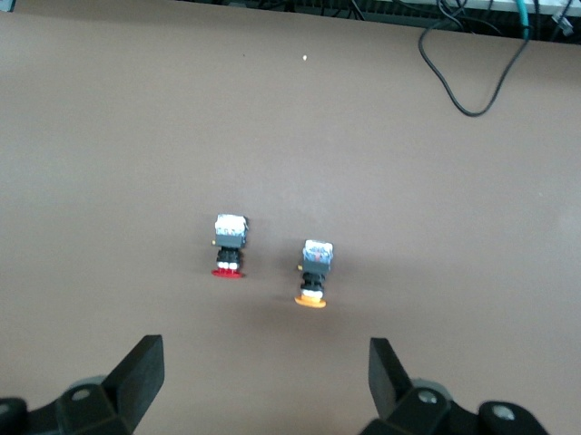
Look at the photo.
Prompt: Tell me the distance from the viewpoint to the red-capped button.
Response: 427 millimetres

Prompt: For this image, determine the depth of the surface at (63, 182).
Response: 464 millimetres

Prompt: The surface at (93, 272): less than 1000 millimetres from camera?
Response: Yep

